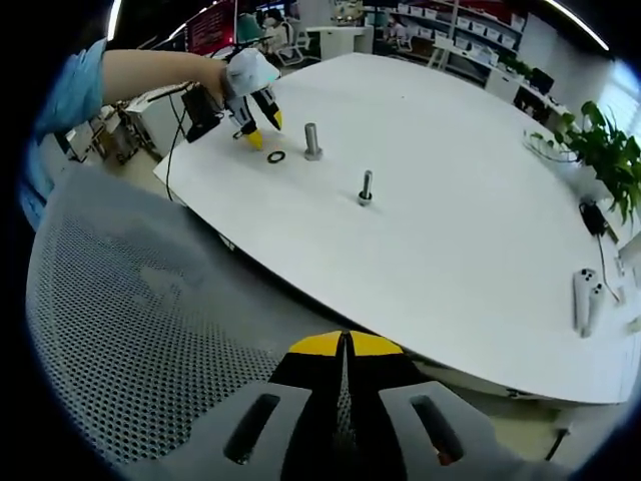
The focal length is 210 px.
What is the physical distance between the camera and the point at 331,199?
0.32 metres

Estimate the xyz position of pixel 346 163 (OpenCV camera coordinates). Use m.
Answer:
(0.019, -0.132, 0.357)

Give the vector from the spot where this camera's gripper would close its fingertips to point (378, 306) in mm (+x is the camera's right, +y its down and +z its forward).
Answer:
(39, 24, 109)

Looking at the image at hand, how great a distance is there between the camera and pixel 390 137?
39.7 centimetres

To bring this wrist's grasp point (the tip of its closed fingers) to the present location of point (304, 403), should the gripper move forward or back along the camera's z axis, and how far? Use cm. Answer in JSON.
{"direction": "back", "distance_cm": 7.5}

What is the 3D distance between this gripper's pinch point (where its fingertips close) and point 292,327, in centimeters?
11.1

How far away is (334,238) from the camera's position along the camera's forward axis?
0.933 ft

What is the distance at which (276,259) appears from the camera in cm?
27.2

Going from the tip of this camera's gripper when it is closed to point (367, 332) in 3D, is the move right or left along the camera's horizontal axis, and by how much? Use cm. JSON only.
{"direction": "right", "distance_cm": 2.5}

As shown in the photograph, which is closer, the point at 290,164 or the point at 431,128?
the point at 290,164

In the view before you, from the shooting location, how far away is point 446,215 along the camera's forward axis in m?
0.30

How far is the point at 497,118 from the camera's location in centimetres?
50.3

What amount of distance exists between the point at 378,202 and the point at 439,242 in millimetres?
108

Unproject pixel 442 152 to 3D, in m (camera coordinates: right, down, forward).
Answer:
(0.222, -0.179, 0.375)

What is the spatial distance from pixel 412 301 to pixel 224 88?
419 mm

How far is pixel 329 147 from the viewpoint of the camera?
38.2 centimetres

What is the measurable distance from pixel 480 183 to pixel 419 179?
138 mm

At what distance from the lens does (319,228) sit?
0.29 meters

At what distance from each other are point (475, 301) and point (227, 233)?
369 millimetres

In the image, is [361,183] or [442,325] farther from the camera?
[361,183]

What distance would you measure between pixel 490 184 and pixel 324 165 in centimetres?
33.2

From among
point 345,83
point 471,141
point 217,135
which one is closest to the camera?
point 471,141

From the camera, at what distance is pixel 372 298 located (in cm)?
24.1

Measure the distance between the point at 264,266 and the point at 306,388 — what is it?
222mm

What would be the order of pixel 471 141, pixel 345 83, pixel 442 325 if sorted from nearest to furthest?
pixel 442 325
pixel 471 141
pixel 345 83

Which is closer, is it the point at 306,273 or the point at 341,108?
the point at 306,273

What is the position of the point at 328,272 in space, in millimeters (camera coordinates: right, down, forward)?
(-9, 41, 261)
